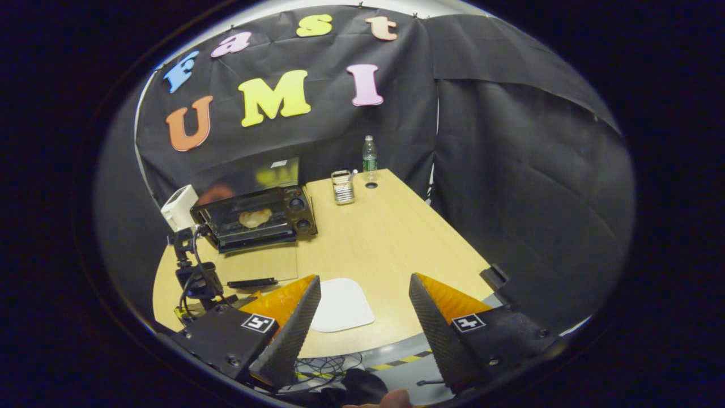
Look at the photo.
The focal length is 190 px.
(1) Camera distance of the white plate at <340, 304>, in centimetres?
Solution: 31.1
(2) Am I right that the food at <255, 217> is closer to the camera than the point at <470, 219>, or not? (yes/no)
Solution: yes
(3) What's the extra depth of the metal holder at <341, 187> beyond the oven at <294, 211>, in centimetres?
Solution: 20.4
(4) the camera and the point at <457, 324> less than 3.2 cm apart? (yes/no)
Solution: no
